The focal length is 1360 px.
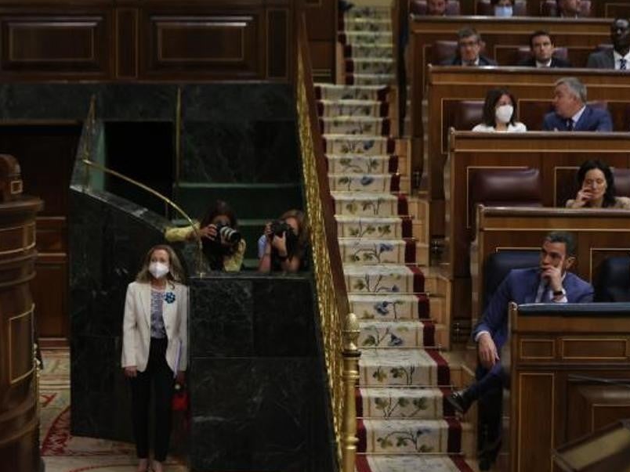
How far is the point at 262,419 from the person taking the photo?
22.6 feet

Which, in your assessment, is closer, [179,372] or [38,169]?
[179,372]

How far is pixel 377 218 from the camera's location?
750cm

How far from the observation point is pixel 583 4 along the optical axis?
10208 mm

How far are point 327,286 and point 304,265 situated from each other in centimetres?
113

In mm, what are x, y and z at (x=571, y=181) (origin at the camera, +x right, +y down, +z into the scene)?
(1250, -264, 6672)

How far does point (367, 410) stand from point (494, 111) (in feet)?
5.88

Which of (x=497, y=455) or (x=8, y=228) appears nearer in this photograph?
(x=8, y=228)

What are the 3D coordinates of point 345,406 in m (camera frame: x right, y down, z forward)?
(0.12, 0.66, 5.24)

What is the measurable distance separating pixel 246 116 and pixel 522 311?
4443 mm

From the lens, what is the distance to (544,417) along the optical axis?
4.91 meters

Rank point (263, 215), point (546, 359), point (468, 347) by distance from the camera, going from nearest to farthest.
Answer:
point (546, 359) → point (468, 347) → point (263, 215)

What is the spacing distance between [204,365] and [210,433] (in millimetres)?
345

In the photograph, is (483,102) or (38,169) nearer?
(483,102)

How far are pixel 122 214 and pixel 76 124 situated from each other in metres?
2.07

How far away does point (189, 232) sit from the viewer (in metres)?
7.03

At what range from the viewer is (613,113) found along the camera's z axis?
7.60 metres

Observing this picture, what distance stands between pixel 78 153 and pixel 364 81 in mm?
2224

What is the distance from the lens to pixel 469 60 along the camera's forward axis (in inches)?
312

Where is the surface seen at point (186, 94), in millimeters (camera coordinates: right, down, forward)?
(-861, -948, 9070)

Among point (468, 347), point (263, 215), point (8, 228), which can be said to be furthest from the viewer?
point (263, 215)

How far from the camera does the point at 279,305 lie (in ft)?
22.6

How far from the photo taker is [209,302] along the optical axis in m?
6.89
